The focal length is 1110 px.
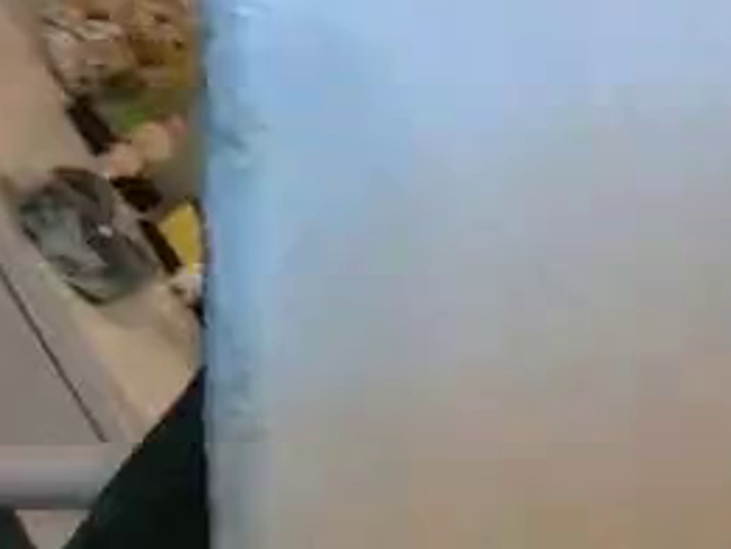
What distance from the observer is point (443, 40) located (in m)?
0.066

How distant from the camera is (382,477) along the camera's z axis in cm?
6.8

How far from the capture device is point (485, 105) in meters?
0.066

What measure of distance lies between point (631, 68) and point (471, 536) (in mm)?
30

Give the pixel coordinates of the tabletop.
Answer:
(561, 147)

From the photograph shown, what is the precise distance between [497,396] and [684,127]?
0.065ft

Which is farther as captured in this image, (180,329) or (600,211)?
(180,329)

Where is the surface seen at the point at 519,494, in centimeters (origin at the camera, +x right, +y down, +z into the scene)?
(0.9, 1.3, 6.8)

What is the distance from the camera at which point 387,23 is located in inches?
2.62

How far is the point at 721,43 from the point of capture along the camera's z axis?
64 mm

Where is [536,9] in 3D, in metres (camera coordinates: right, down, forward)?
(0.010, -0.016, 0.065)

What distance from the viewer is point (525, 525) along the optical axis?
68mm

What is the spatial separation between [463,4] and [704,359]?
26 mm

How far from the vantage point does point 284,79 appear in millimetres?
67

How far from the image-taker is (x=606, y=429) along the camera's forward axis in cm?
6.7
